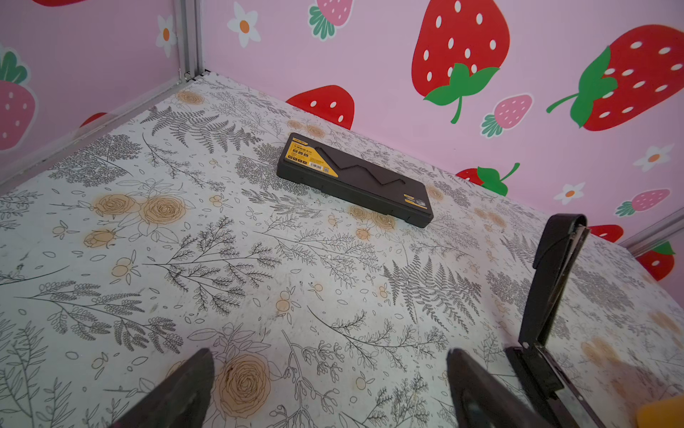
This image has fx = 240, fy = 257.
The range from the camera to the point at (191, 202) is 26.9cm.
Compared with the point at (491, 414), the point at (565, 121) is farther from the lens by 43.6cm.
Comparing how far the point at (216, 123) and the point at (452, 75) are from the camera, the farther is the point at (452, 75).
